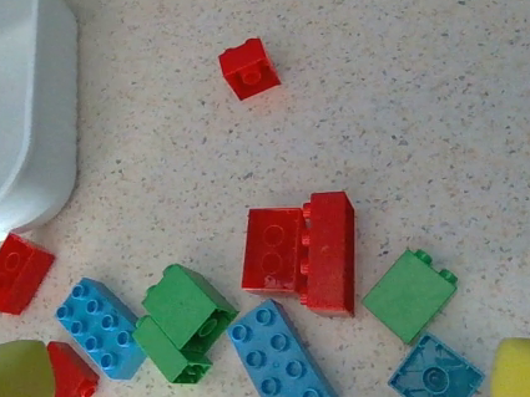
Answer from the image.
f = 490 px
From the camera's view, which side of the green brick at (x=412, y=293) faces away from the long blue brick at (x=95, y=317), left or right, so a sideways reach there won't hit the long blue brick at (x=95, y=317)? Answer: right
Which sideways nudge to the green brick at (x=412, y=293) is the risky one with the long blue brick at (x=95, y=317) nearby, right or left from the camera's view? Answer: left
